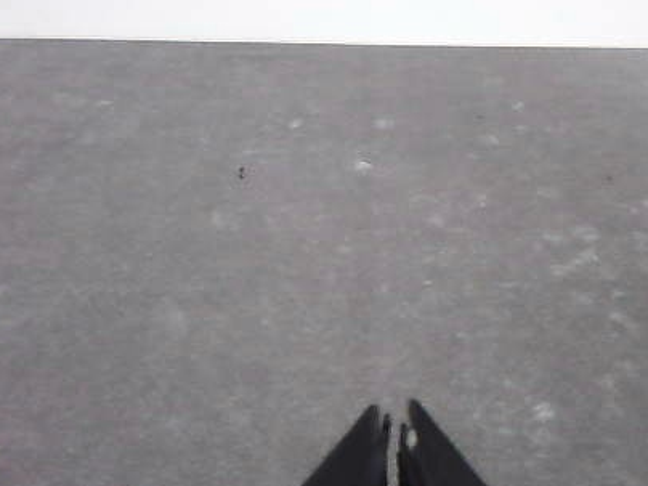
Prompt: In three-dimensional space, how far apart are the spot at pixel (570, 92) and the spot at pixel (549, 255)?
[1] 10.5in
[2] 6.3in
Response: [1] 10.5in

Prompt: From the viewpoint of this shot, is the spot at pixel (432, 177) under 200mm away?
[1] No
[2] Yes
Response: [1] No

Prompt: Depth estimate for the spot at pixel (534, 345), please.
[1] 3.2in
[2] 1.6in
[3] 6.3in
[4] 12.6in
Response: [4] 12.6in

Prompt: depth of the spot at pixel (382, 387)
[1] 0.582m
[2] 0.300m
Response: [2] 0.300m

